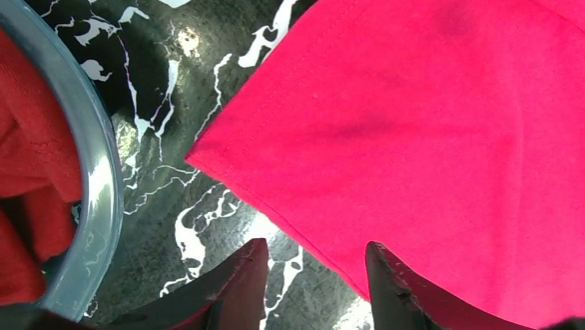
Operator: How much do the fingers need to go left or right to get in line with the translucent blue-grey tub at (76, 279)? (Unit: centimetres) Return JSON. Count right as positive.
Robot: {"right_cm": -8.9}
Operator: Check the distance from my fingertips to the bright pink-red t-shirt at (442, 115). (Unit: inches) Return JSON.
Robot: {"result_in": 4.6}
